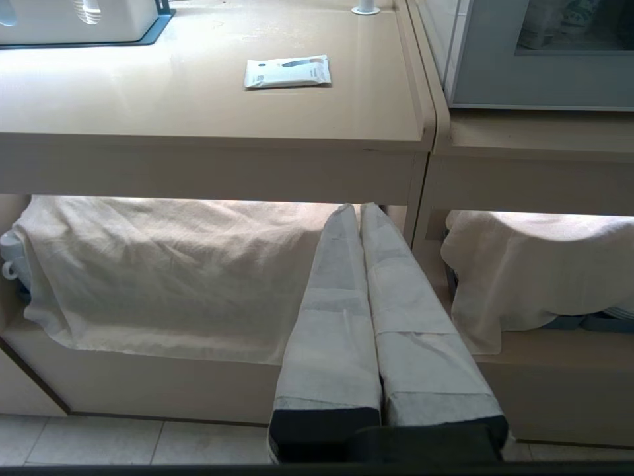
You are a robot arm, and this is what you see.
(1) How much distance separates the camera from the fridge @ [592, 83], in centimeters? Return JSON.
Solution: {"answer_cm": 49.4}
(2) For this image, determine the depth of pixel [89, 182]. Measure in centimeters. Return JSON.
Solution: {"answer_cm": 56.8}
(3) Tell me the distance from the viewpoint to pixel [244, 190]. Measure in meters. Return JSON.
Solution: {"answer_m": 0.562}
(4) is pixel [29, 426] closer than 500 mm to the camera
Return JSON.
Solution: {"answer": false}
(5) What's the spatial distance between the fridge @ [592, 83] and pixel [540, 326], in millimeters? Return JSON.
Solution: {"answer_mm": 522}
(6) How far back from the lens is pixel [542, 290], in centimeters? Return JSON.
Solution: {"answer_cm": 79.1}
